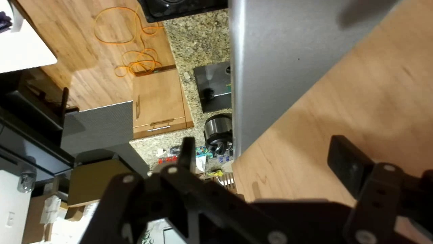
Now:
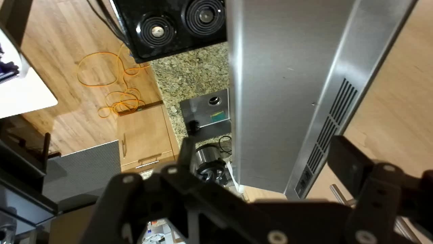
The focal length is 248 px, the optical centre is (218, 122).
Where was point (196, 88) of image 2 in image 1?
[211, 55]
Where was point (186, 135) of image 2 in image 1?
[199, 104]
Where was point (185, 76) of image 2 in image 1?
[201, 40]
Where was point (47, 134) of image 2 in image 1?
[65, 89]
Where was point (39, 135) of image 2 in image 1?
[58, 88]
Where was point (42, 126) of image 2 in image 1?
[60, 80]
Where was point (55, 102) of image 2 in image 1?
[55, 60]
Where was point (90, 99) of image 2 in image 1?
[107, 57]
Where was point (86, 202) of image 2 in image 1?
[103, 156]
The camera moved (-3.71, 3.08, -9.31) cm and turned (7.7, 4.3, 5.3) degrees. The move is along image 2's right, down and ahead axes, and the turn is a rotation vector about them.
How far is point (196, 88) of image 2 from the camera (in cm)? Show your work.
Match in image 1: (211, 55)
Lens distortion: small
Without the rotation = (211, 55) rotated by (-7.7, -4.3, -5.3) degrees = (188, 91)
Shift in x = 188 − 196 = -8 px, too small to triangulate
Estimated depth ≈ 173.4 cm
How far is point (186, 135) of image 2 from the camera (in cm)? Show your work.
Match in image 1: (199, 104)
Lens distortion: small
Without the rotation = (199, 104) rotated by (-7.7, -4.3, -5.3) degrees = (180, 140)
Shift in x = 180 − 186 = -6 px, too small to triangulate
Estimated depth ≈ 207.7 cm
